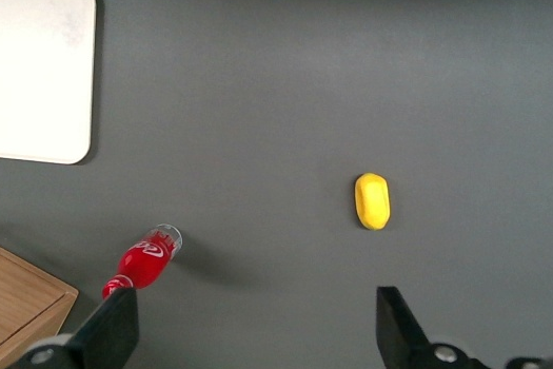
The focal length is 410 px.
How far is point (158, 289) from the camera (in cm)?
63.6
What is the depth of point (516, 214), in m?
0.614
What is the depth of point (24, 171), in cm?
61.7
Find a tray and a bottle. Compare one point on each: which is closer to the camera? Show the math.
Tray: at (10, 64), depth ≈ 59.7 cm
Bottle: at (146, 259), depth ≈ 50.6 cm
Compare the depths: 50.6 < 59.7
Closer: bottle
